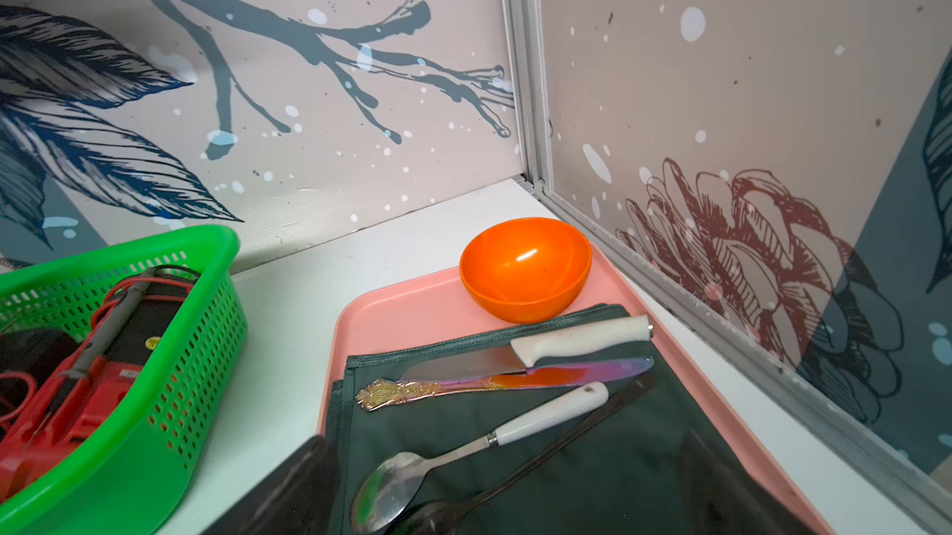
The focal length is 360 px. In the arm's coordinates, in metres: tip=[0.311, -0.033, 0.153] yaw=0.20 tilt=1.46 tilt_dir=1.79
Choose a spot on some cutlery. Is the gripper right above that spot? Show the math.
Cutlery: at (548, 413)
Spot straight below the gripper: below the image
Gap right in the image ≈ 0.015 m
Gap up in the image ≈ 0.093 m
Image right, in the arm's axes = (cos(yaw), sin(yaw)) = (cos(0.20), sin(0.20)) = (0.980, 0.199)
Image up, in the arm's axes = (-sin(yaw), cos(yaw)) = (-0.199, 0.980)
Move = gap right × image right + gap up × image up = 0.015 × (0.980, 0.199) + 0.093 × (-0.199, 0.980) = (-0.004, 0.094) m
New position = tip + move = (0.311, -0.033) + (-0.004, 0.094) = (0.307, 0.061) m
Length of the move = √((-0.004)² + 0.094²) = 0.094 m
Lined up (within 0.02 m)? 0.094 ≥ 0.02, so no
